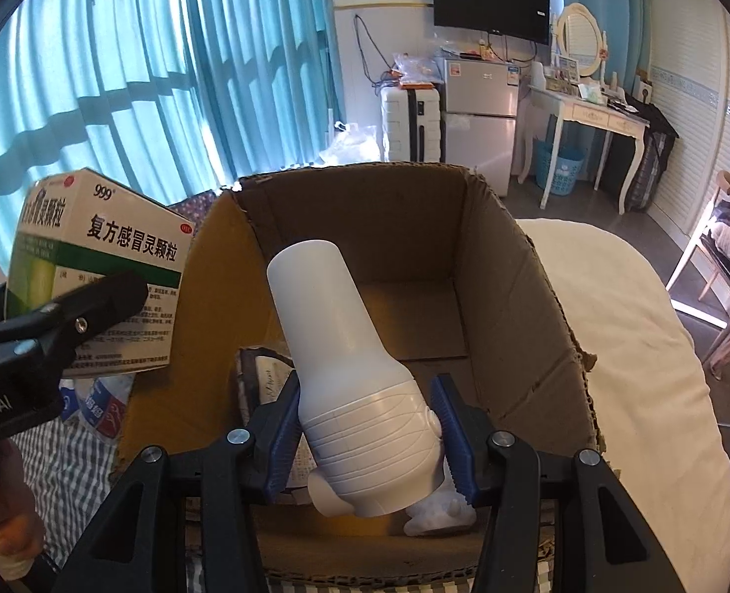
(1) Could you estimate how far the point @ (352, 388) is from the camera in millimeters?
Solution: 86 mm
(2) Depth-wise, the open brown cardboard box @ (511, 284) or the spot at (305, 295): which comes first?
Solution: the spot at (305, 295)
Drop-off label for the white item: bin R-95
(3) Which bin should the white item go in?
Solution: Bin R-95
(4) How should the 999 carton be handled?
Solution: Grip it gently to avoid crushing it.
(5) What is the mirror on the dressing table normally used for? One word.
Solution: Grooming
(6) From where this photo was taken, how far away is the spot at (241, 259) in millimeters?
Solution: 264 mm
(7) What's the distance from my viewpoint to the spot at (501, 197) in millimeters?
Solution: 1630 mm
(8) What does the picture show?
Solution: A gripper holds a white, ridged plastic object over an open cardboard box in a bedroom, while another gripper holds a 999 medicine carton on the left.
